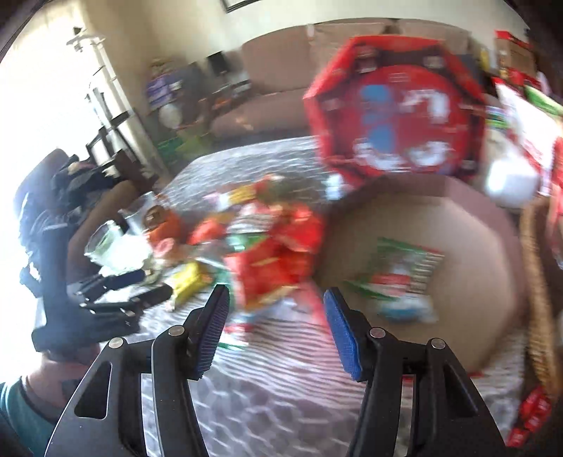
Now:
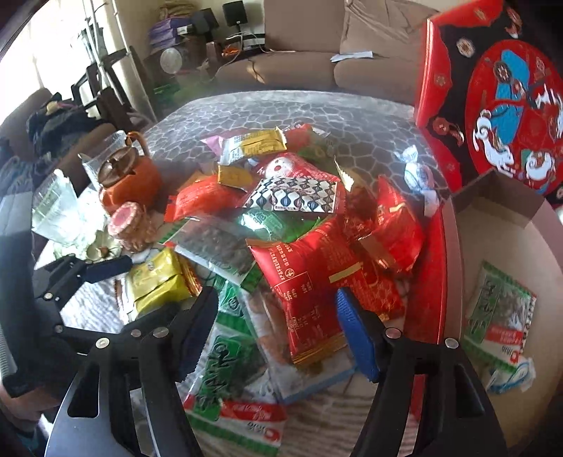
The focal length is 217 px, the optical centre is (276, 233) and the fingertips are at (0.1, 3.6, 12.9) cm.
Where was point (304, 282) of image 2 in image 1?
[252, 268]
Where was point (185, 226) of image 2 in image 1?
[201, 247]
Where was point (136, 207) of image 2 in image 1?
[173, 240]
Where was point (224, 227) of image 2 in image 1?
[220, 244]
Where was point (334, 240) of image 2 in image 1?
[268, 244]
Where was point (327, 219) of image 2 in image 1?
[265, 233]
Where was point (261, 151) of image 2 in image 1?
[241, 200]
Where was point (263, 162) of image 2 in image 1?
[241, 207]
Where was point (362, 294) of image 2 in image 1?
[280, 268]
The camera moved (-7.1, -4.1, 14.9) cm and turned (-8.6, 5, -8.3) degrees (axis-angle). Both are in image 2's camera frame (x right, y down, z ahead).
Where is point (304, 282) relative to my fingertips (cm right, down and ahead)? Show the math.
In image 1: (252, 268)
Lens distortion: small
Without the rotation = (252, 268) rotated by (8.6, -5, 8.3) degrees = (231, 230)
Disparity in x = 231 − 304 = -73 px
Pixels from centre = 231 − 276 = -45 px
Depth = (focal length × move right − pixels from centre × move ahead) ÷ disparity = (217 × (-7.1) − (-45) × 14.9) ÷ (-73) = (-1540.7 − (-670.5)) ÷ (-73) = -870.2 ÷ (-73) = 11.9 cm
Right of the camera = (x − centre x) × depth ÷ focal length = (304 − 276) × 11.9 ÷ 217 = 1.5 cm
Down from the camera = (y − centre y) × depth ÷ focal length = (282 − 233) × 11.9 ÷ 217 = 2.7 cm
From the fingertips = (right, down, depth) − fingertips = (1.5, 2.7, 11.9) − (0.1, 3.6, 12.9) = (1.4, -0.9, -1.0) cm
Would the fingertips close on that exact spot? maybe
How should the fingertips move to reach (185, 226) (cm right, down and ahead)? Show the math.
In image 1: (201, 247)
Lens distortion: too large to triangulate
Depth by eye ≈ 17.1 cm
Right of the camera ≈ -7.7 cm
Down from the camera ≈ -0.6 cm
From the fingertips = (right, down, depth) − fingertips = (-7.7, -0.6, 17.1) − (0.1, 3.6, 12.9) = (-7.8, -4.2, 4.2) cm
Would the fingertips close on that exact spot? no
